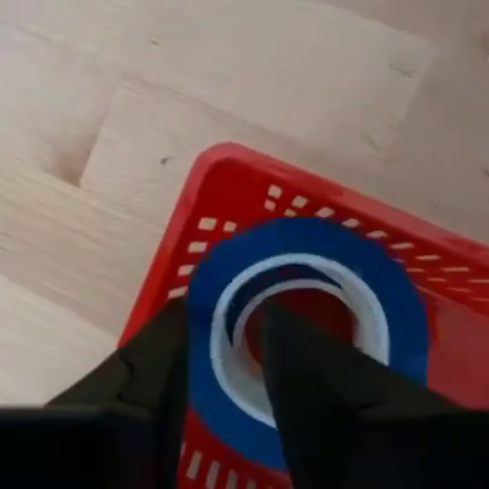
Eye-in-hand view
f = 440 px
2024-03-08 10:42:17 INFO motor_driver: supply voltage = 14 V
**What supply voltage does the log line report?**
The log line reports a supply voltage of 14 V.

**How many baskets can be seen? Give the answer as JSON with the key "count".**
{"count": 1}

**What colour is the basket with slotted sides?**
The basket is red.

**Which way and how far, on each of its three axes, should the hand travel to reach the blue tape roll at pixel (393, 306), in cm? No need to be exact. Don't use digits.**
four centimetres right, zero centimetres up and zero centimetres back

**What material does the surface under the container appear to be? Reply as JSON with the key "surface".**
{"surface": "wood"}

